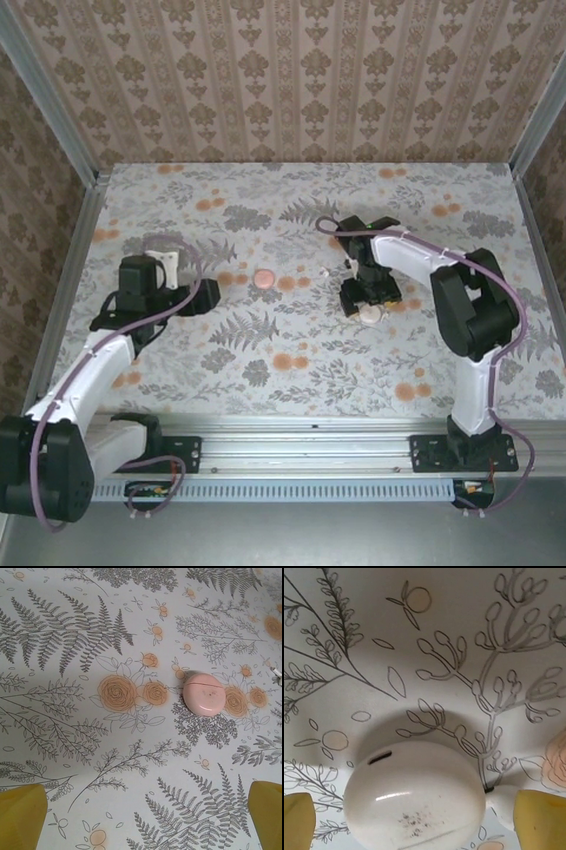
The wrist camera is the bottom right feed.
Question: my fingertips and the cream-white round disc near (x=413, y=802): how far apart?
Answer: 0.6 cm

